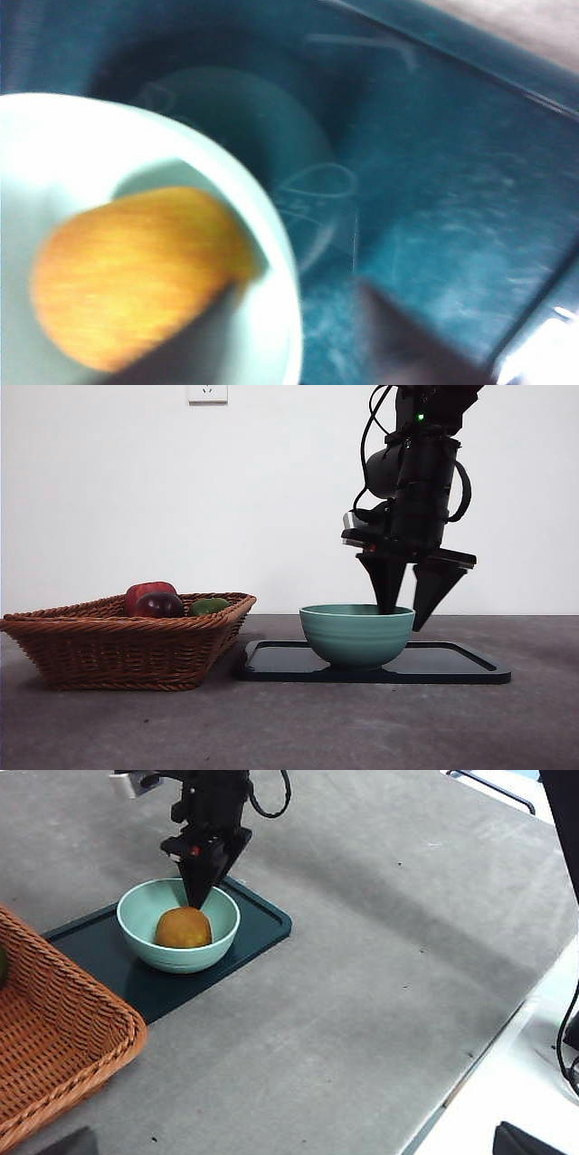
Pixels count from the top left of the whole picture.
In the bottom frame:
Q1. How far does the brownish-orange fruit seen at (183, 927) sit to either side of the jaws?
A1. 11.6 cm to the left

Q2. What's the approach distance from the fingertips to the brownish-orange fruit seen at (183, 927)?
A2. approx. 42.9 cm

